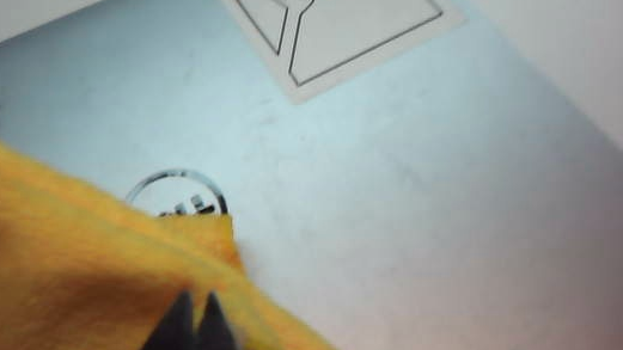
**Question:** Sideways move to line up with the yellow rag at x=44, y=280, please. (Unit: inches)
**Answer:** 1.4 inches to the left

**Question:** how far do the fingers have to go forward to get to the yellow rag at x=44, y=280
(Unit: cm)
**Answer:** about 1.7 centimetres

